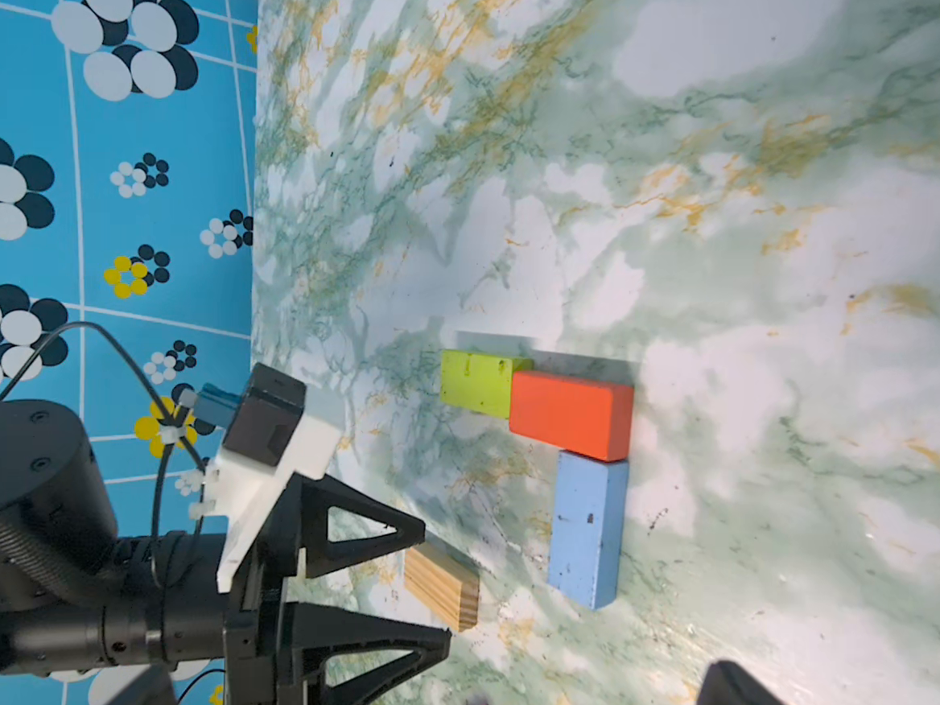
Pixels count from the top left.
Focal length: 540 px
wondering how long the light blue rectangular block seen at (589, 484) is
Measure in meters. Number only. 0.06
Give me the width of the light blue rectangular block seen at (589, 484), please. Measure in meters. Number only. 0.03
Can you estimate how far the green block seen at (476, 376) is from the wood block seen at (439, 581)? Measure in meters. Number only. 0.11
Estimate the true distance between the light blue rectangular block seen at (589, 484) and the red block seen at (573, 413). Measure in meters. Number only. 0.03
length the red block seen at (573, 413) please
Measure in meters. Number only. 0.05
